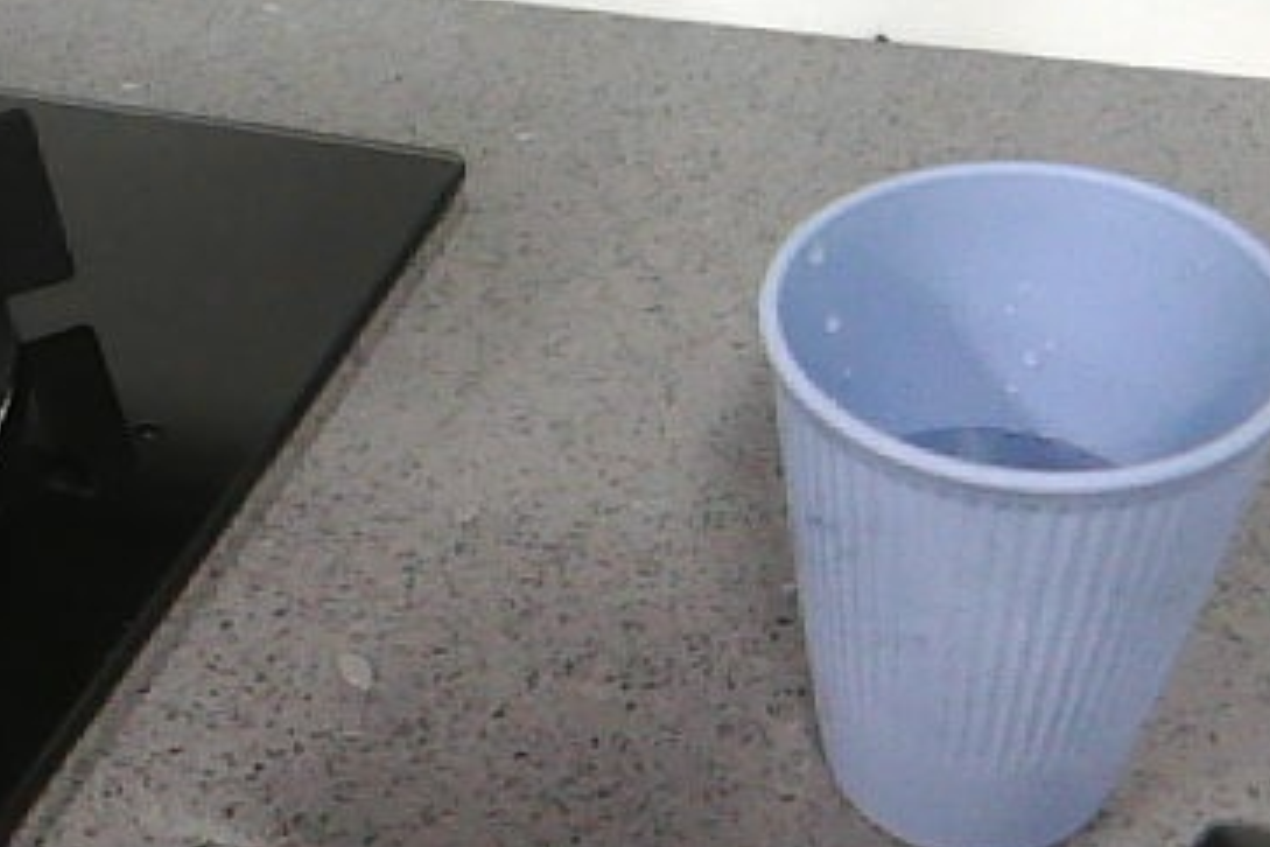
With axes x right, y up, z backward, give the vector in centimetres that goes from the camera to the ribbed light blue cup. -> (7.7, 2.2, -30.6)
